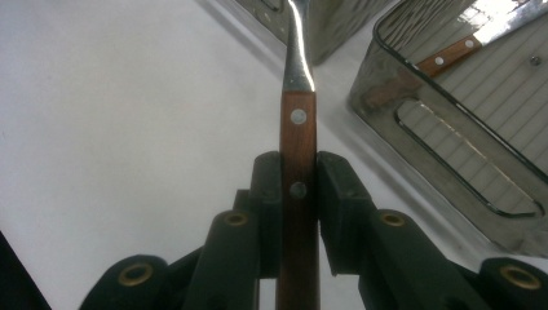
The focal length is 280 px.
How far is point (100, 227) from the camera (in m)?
0.193
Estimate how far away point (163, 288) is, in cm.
5.3
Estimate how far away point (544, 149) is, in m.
0.195
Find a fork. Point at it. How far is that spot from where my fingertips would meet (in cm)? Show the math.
Where the fingertips would meet: pixel (295, 171), depth ≈ 11.2 cm
Fork: pixel (297, 136), depth ≈ 8.8 cm
Forward = object depth - fingertip depth = 8.8 - 11.2 = -2.4 cm
Right of the fingertips ≈ -0.1 cm
Down from the fingertips ≈ -1.2 cm
Total distance = √(forward² + right² + down²) = √((-2.4)² + (-0.1)² + (-1.2)²) = 2.7 cm
